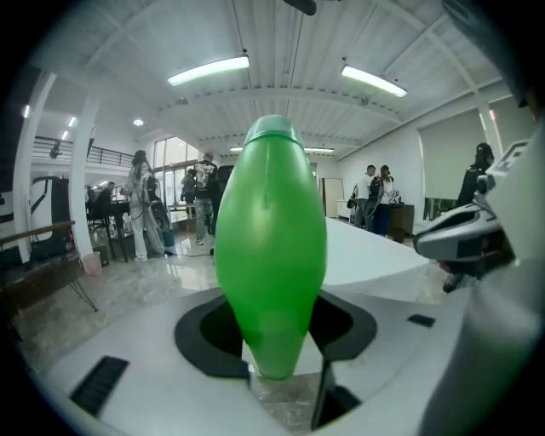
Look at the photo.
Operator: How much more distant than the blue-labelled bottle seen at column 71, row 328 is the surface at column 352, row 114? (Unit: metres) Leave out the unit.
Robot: Can't see any blue-labelled bottle
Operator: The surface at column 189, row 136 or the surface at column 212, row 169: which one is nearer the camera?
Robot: surface at column 212, row 169
